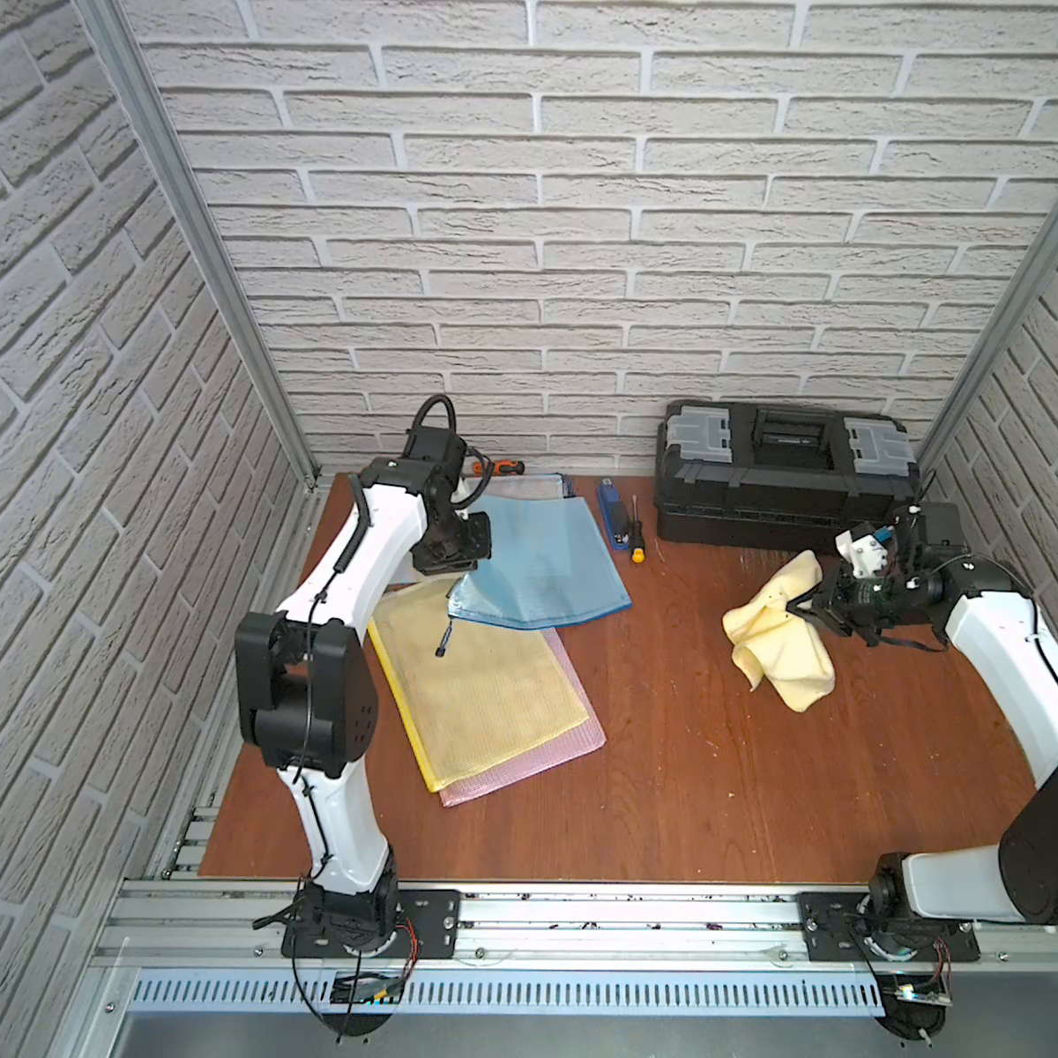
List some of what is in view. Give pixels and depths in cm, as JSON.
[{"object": "black plastic toolbox", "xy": [740, 473], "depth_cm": 99.6}, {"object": "pink document bag", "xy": [587, 739], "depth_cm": 89.5}]
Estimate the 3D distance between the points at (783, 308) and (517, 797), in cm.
83.2
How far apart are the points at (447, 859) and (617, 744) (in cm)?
26.5
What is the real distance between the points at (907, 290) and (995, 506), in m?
0.379
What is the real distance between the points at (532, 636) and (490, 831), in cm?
28.6
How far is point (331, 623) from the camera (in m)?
0.508
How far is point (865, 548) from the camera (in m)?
0.792
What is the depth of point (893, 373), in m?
1.105
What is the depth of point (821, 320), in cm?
102.9
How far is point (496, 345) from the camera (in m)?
1.060
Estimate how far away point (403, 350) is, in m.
1.071
